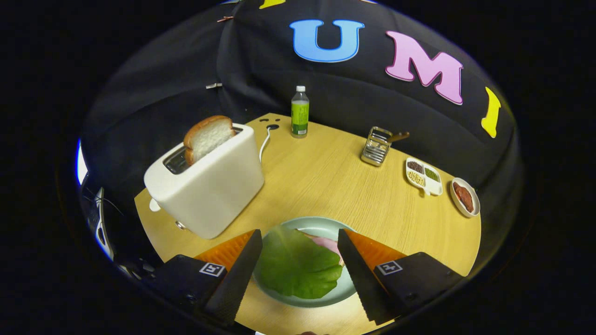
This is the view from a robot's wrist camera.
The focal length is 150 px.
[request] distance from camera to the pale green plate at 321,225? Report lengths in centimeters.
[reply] approx. 27 centimeters
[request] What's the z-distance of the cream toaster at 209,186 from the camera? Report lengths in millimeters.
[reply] approx. 190 millimeters
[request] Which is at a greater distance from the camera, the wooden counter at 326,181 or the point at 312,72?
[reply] the point at 312,72
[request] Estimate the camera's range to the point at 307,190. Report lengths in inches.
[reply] approx. 14 inches
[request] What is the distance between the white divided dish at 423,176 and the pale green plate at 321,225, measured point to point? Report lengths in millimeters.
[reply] approx. 390 millimeters
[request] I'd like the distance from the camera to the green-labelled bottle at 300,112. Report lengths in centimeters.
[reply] approx. 48 centimeters
